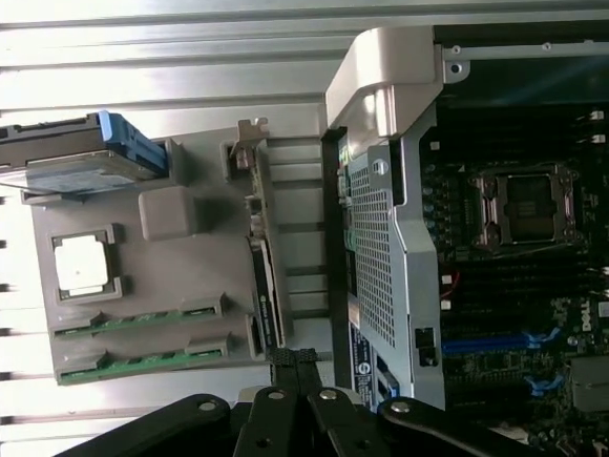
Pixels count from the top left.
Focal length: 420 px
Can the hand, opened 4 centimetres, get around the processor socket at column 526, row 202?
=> Nope.
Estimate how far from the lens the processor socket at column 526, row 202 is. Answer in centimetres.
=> 36.4
